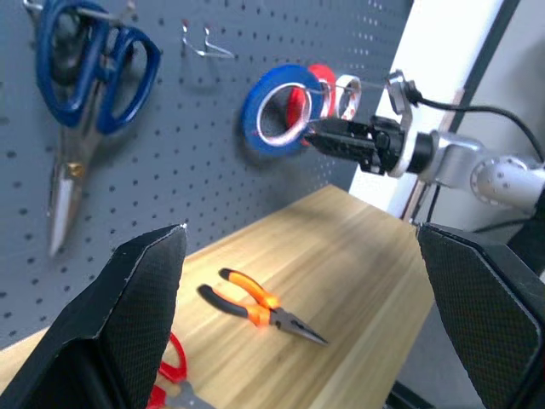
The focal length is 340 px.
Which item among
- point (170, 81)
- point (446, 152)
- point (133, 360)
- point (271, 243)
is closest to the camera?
point (133, 360)

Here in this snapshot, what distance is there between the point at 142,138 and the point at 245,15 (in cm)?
16.7

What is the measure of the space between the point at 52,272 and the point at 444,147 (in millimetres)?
420

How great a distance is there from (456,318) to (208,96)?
0.33 meters

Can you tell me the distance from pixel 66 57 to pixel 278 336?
1.072 feet

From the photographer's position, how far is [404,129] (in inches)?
15.00

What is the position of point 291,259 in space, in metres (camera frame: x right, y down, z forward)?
(0.031, 0.077, 0.495)

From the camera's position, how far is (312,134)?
1.342 feet

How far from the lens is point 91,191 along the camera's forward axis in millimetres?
291

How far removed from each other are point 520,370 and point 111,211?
329 millimetres

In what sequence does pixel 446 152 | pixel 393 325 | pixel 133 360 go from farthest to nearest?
pixel 393 325 > pixel 446 152 > pixel 133 360

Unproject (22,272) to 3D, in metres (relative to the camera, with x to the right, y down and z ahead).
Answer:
(-0.211, 0.055, 0.282)

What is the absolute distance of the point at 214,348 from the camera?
1.145ft

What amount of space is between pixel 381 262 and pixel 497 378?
49.0cm

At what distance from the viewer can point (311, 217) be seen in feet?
1.99

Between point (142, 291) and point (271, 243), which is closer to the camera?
point (142, 291)

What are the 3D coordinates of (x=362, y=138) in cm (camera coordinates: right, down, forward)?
(10.6, -8.0, 38.6)

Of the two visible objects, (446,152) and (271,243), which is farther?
(271,243)

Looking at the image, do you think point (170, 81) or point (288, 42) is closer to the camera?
point (170, 81)

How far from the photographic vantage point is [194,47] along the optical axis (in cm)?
31.2

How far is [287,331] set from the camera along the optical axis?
384 mm

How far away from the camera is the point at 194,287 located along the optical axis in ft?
1.35

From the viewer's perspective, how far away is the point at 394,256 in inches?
22.05
